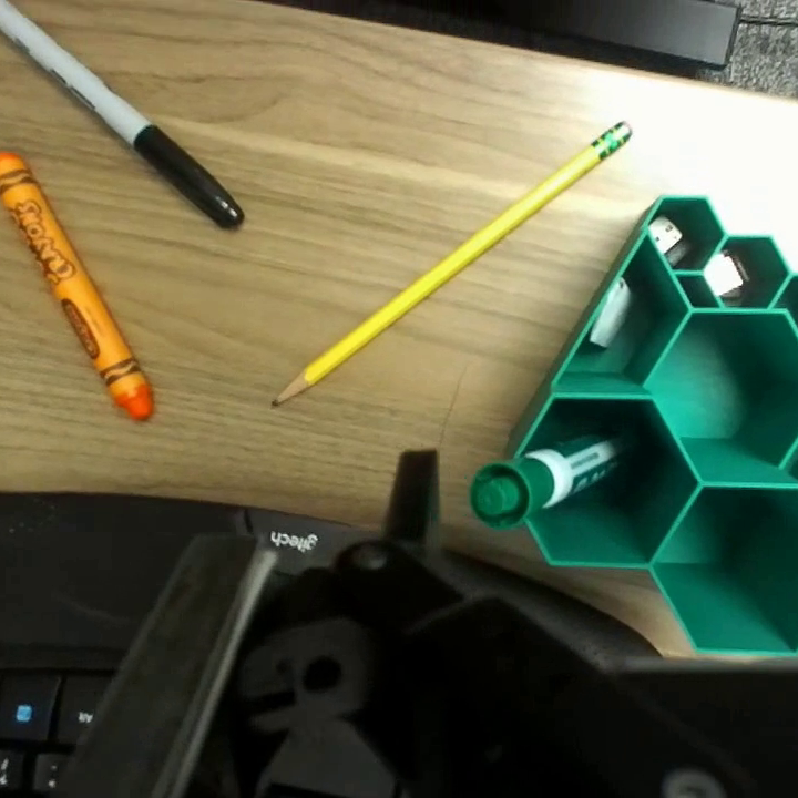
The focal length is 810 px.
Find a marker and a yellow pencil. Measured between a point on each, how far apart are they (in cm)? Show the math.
Marker: at (160, 151), depth ≈ 32.6 cm
Yellow pencil: at (613, 140), depth ≈ 32.8 cm
Offset in the image plane ≈ 18.2 cm
Depth offset = 32.8 − 32.6 = 0.2 cm
Distance = √(offset in the image plane² + depth offset²) = √(18.2² + 0.2²) = 18.2 cm
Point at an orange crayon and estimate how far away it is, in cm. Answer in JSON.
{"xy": [17, 186], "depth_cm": 33.0}
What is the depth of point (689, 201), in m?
0.288
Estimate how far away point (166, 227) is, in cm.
34.6
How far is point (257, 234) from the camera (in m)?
0.344
